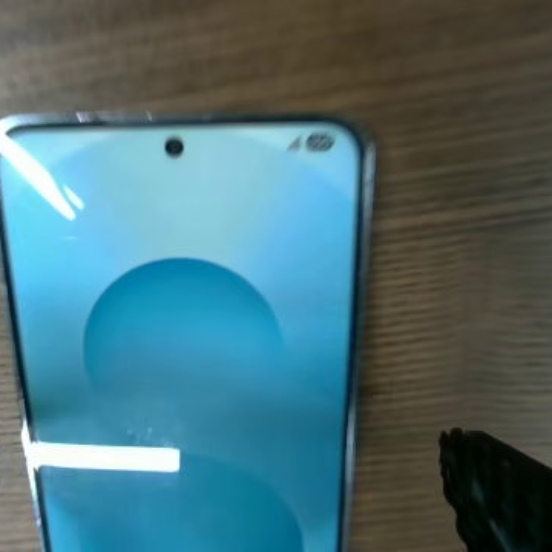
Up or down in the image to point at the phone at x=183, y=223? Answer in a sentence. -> For the jaws to point directly at the phone, the camera frame direction is up.
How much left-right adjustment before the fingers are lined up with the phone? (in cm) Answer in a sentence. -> Compared with the fingertips, the phone sits off to the side by 0.7cm to the left.
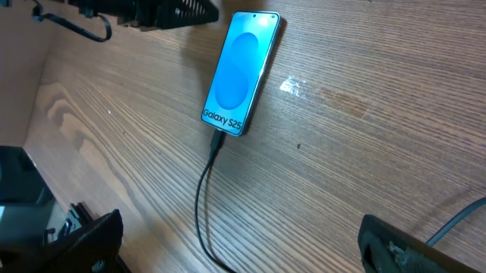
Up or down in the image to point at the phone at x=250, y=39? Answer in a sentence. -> For the jaws to point directly at the phone, the camera frame direction is up.
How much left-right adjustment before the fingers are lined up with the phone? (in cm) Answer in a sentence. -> Compared with the fingertips, the phone sits off to the side by 1.1cm to the right.
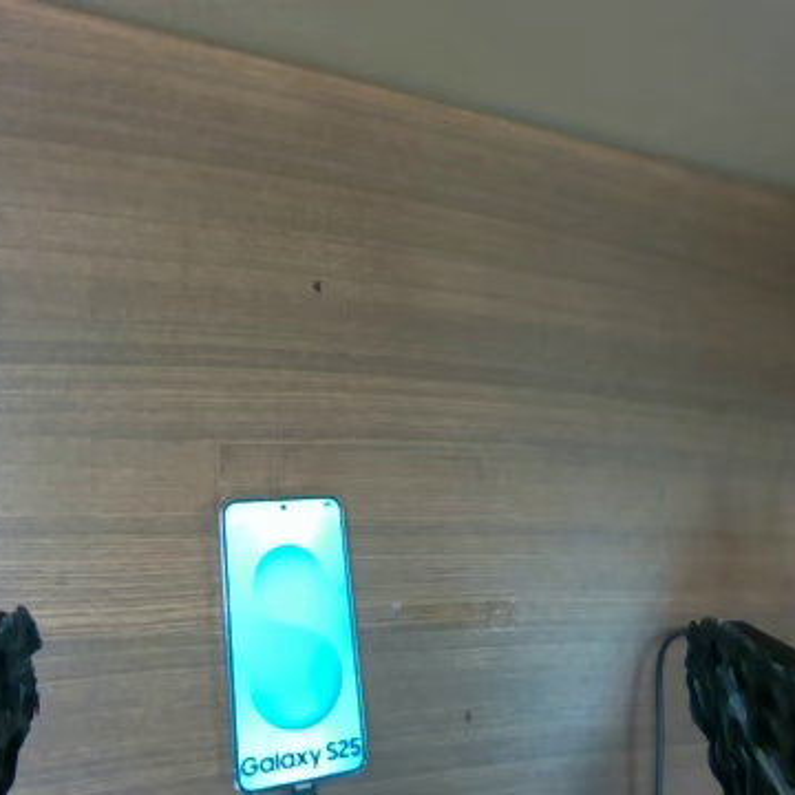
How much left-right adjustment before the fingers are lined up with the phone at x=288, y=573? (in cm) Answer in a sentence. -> Compared with the fingertips, the phone sits off to the side by 4.6cm to the left.
